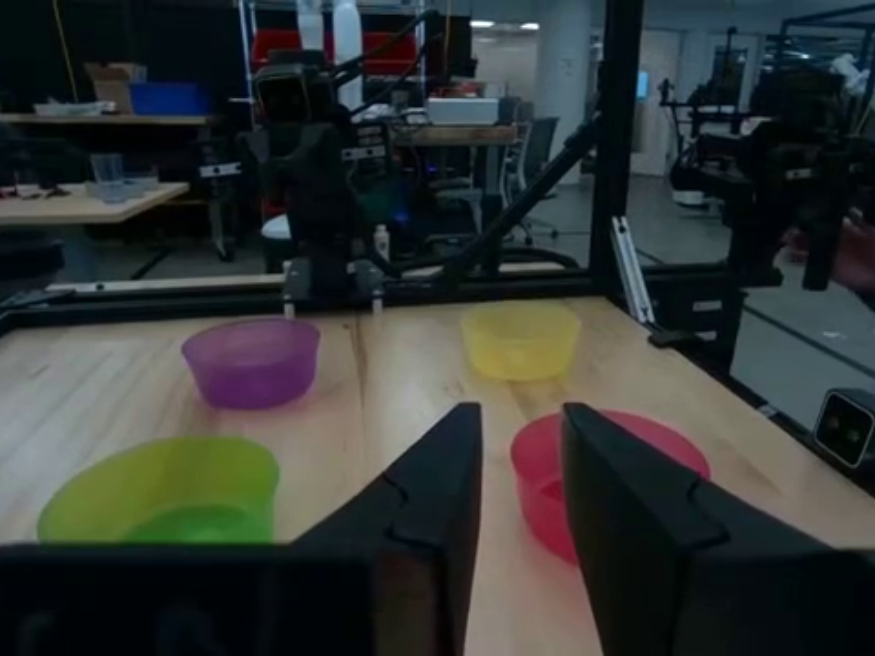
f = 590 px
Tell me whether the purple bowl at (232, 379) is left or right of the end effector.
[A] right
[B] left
B
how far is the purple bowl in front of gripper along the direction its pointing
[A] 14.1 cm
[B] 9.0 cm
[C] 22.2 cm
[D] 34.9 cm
D
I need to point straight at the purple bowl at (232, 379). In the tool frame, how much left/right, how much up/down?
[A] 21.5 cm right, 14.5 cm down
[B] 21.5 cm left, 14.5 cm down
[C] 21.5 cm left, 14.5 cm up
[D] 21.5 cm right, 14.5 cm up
B
